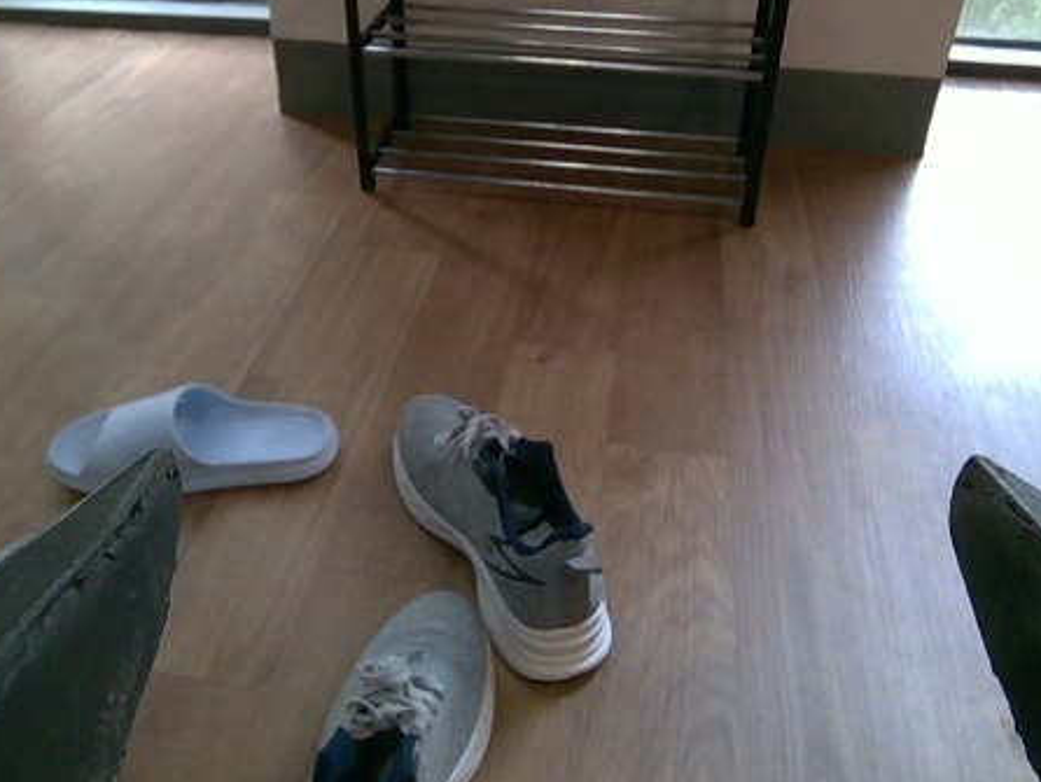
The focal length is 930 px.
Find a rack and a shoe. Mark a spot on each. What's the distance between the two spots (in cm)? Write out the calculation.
Rack: at (701, 169), depth ≈ 129.4 cm
Shoe: at (481, 484), depth ≈ 64.9 cm
Offset across the image ≈ 41.8 cm
Depth offset = 129.4 - 64.9 = 64.5 cm
Straight-line distance = √(offset across the image² + depth offset²) = √(41.8² + 64.5²) = 76.9 cm
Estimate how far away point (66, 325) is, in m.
0.98
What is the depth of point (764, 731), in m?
0.61
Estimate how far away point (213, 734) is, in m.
0.61
